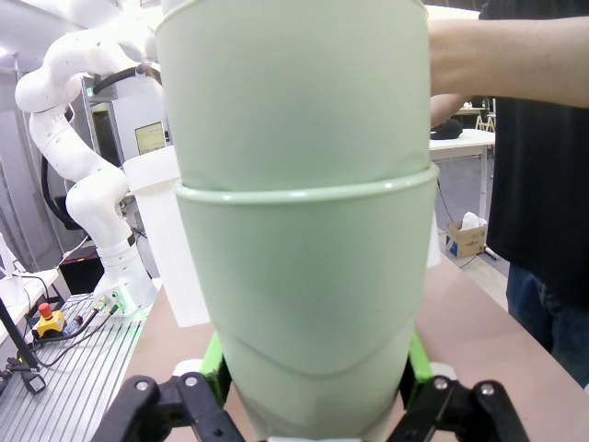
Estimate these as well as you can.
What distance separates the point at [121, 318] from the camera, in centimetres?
82.0 centimetres
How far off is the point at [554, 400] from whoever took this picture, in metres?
0.264 metres
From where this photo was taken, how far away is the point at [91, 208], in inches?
27.6 inches
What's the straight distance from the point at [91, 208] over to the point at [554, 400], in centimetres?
95.3 centimetres
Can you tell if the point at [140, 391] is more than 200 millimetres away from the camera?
No
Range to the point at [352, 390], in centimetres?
8.3 centimetres
